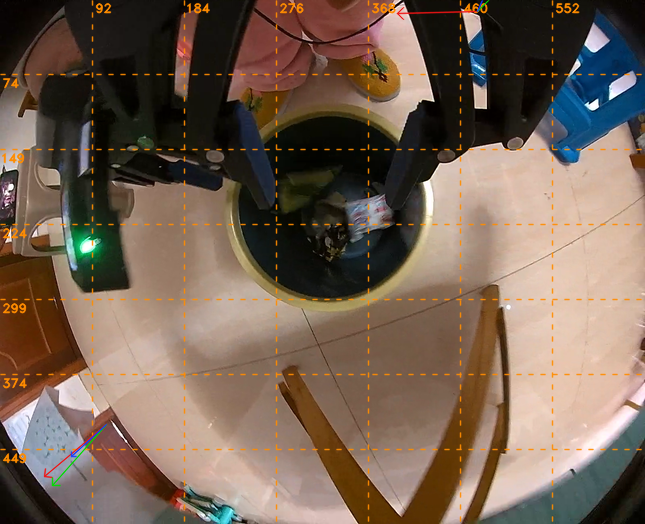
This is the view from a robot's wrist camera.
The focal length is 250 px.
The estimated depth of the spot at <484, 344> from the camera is 31.6 cm.
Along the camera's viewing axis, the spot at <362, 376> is 59.1 cm out.
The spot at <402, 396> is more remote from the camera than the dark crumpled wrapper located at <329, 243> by 13.9 cm.
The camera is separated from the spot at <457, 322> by 52.6 cm.
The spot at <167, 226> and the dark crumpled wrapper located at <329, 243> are 50.2 cm apart.
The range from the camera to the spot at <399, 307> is 54.5 cm.
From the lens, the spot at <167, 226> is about 60.2 cm away.
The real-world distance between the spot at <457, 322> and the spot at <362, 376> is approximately 27.3 cm.
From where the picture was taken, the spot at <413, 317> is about 54.3 cm away.
